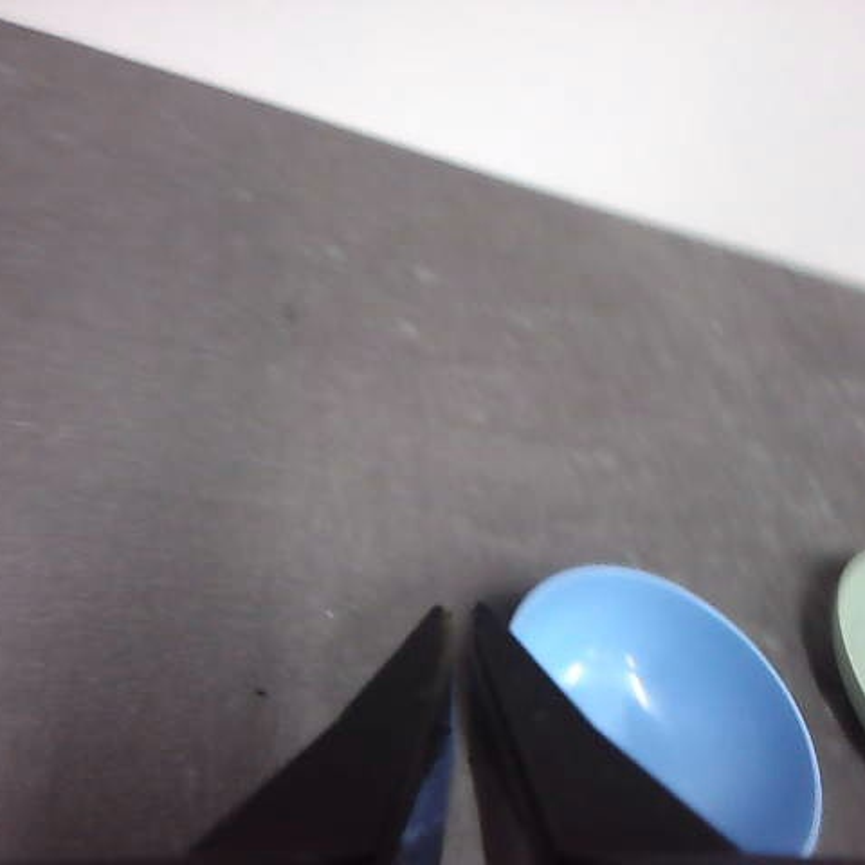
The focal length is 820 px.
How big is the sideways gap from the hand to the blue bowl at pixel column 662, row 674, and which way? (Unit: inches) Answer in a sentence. The lateral shift required before the jaws line up with the blue bowl at pixel column 662, row 674 is 3.5 inches right.
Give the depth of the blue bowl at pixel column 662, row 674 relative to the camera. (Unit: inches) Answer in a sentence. Relative to the camera, the blue bowl at pixel column 662, row 674 sits at a depth of 14.4 inches.
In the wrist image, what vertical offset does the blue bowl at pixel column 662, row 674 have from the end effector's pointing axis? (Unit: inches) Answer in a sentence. In the gripper's frame, the blue bowl at pixel column 662, row 674's up/down displacement from the approach line is 6.2 inches down.
